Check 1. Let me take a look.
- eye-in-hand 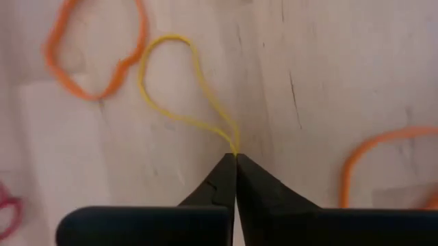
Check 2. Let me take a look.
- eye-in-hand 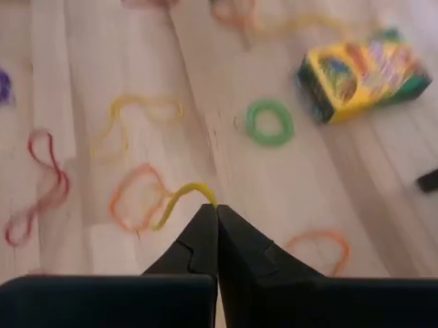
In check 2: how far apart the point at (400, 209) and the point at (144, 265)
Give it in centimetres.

approximately 23.6 centimetres

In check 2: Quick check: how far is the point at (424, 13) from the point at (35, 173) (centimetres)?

approximately 47.0 centimetres

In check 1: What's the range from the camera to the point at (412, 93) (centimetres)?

approximately 10.9 centimetres

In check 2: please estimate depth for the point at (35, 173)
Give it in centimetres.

approximately 29.6 centimetres

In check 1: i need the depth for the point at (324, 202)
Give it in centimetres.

approximately 11.6 centimetres

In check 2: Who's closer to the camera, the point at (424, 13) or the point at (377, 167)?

the point at (377, 167)

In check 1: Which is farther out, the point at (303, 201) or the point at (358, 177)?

the point at (358, 177)

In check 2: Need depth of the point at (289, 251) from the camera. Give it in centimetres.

approximately 26.6 centimetres

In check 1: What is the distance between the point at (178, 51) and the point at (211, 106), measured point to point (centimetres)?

approximately 3.4 centimetres

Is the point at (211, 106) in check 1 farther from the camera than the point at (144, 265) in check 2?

no

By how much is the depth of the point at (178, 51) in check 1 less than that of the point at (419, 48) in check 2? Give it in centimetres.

22.7 centimetres

